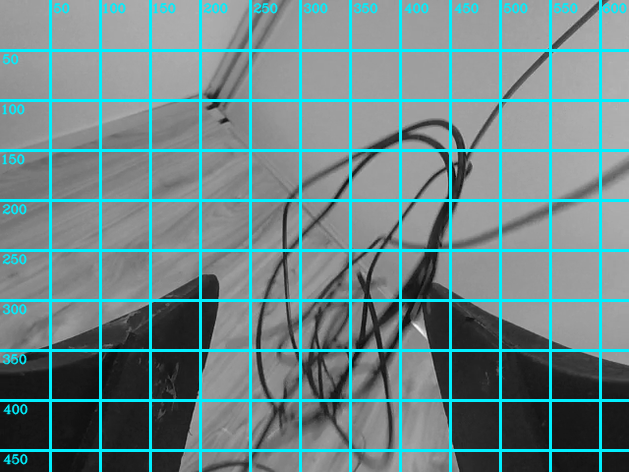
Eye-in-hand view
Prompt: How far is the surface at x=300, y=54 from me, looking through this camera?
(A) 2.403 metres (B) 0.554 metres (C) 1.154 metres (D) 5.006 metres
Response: (B)

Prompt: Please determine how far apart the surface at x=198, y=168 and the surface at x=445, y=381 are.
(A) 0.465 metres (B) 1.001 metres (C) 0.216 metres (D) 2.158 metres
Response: (A)

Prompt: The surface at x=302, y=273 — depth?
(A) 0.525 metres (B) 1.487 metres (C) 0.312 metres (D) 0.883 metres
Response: (A)

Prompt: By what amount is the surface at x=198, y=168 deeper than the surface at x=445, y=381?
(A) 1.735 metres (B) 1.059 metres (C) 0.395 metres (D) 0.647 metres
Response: (C)

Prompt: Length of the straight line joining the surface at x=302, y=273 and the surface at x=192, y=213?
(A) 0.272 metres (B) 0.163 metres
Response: (B)

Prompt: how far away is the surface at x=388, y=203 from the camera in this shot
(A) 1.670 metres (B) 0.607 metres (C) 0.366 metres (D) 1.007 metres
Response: (B)

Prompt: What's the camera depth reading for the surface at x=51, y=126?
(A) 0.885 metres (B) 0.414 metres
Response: (B)

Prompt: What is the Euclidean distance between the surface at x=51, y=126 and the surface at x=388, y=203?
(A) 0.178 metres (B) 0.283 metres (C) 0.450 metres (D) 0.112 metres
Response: (C)

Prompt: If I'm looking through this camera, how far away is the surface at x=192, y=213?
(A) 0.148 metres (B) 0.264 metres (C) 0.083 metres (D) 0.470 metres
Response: (D)

